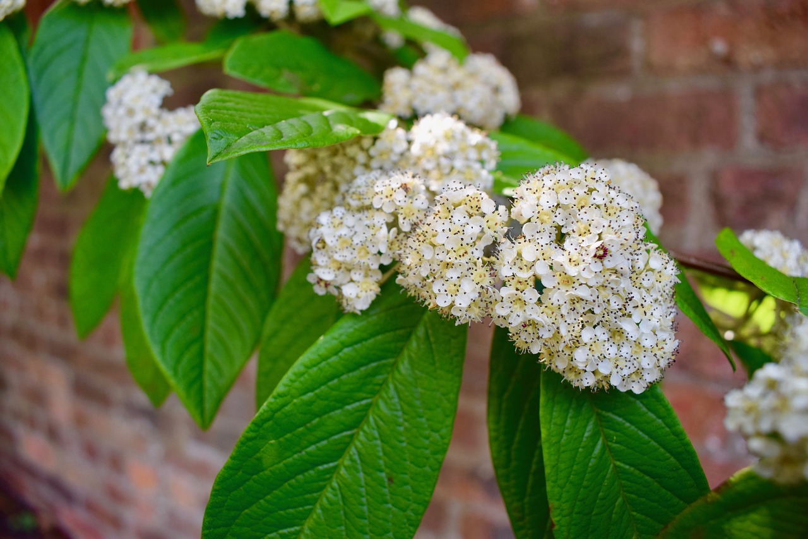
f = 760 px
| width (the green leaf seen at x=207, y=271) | 4.8 centimeters |
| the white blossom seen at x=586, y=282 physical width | 4.8 centimeters |
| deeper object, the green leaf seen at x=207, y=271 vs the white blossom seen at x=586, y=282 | the green leaf |
